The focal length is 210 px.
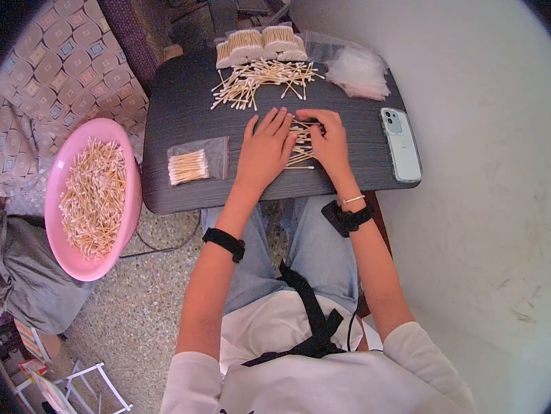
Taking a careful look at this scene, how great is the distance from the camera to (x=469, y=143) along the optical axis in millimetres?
309

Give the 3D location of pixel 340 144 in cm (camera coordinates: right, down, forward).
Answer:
(10.4, -10.3, 32.4)

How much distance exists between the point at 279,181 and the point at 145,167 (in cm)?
26.5

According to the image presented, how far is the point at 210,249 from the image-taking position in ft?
0.980

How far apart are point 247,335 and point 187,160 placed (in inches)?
13.24

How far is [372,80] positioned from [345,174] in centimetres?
26.6

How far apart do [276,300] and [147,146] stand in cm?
40.1

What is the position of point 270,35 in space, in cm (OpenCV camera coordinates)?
(-1.6, -36.1, 33.5)

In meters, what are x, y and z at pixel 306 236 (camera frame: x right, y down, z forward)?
(0.064, 0.060, 0.433)

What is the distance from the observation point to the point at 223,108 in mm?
367

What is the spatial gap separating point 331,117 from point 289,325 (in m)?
0.383

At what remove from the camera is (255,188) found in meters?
0.318

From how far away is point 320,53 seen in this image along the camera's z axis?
1.280ft

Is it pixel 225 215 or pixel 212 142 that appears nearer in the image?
pixel 225 215

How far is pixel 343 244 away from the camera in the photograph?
1.323ft

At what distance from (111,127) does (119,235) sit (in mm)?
232

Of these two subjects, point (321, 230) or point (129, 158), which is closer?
point (129, 158)

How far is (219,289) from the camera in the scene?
0.910 feet

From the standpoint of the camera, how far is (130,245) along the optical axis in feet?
2.585

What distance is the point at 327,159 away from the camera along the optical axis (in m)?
0.331
